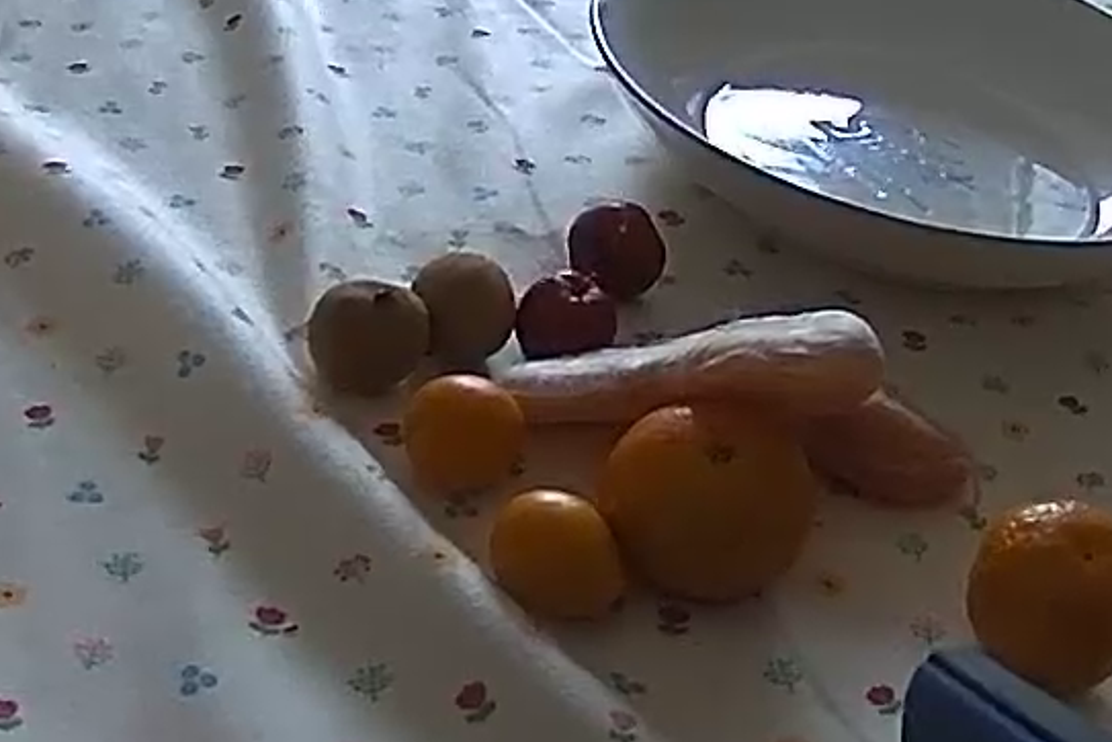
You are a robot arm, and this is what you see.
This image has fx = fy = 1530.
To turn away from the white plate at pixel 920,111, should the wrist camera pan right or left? left
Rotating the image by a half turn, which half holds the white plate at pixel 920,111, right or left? left
